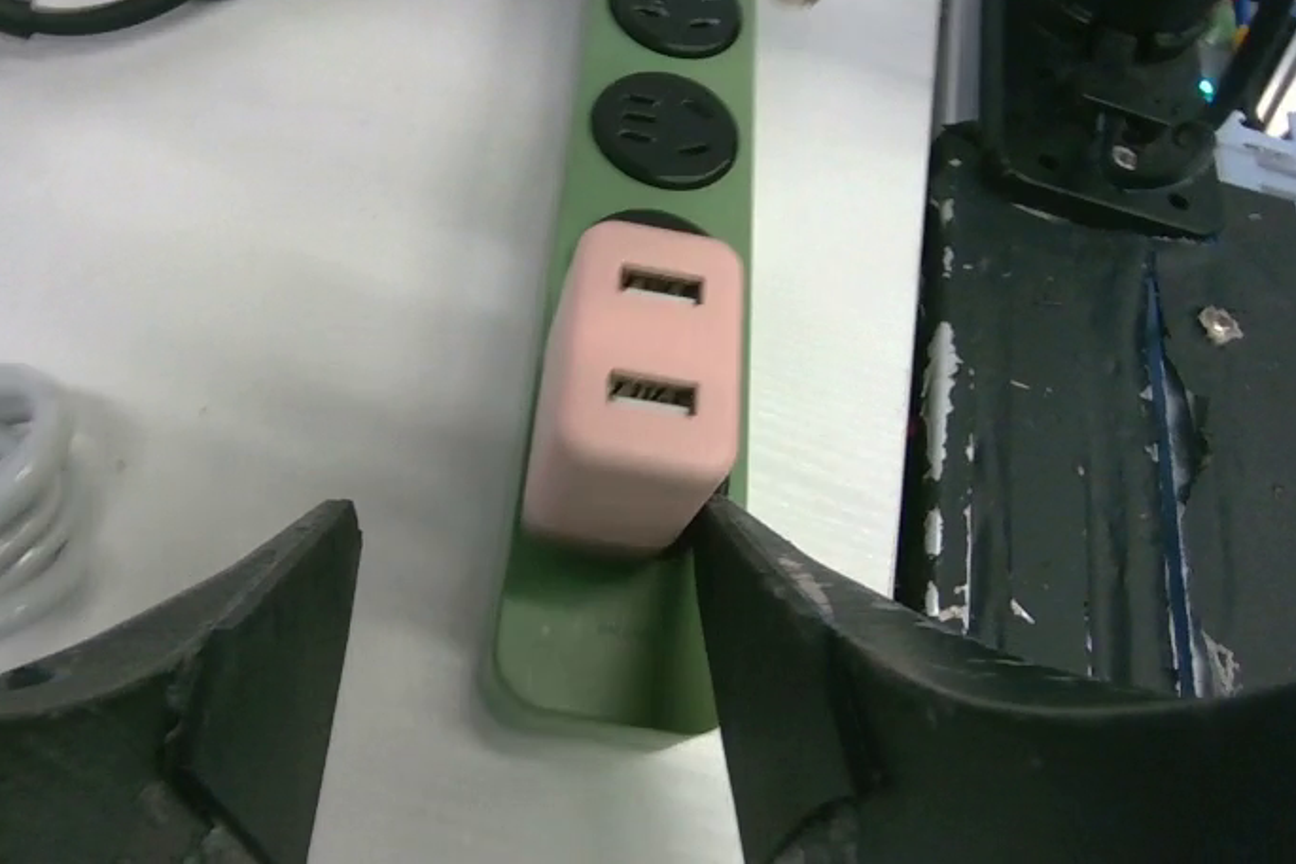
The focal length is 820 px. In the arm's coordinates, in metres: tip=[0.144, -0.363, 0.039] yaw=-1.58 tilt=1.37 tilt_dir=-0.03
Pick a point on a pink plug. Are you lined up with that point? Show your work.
Pink plug: pixel (636, 388)
Where the gripper would land if lowered straight down: (526, 514)
Gap right in the picture ≈ 0.013 m
Gap up in the picture ≈ 0.003 m
Picture right, in the arm's axes = (cos(yaw), sin(yaw)) = (cos(-1.58), sin(-1.58)) = (-0.009, -1.000)
Picture up, in the arm's axes = (-sin(yaw), cos(yaw)) = (1.000, -0.009)
Move = gap right · picture right + gap up · picture up = 0.013 · (-0.009, -1.000) + 0.003 · (1.000, -0.009) = (0.003, -0.013) m
Target = tip + move = (0.144, -0.363) + (0.003, -0.013) = (0.147, -0.376) m
Length of the move = √(0.003² + (-0.013)²) = 0.013 m
Lined up (within 0.02 m)? 0.013 < 0.02, so yes
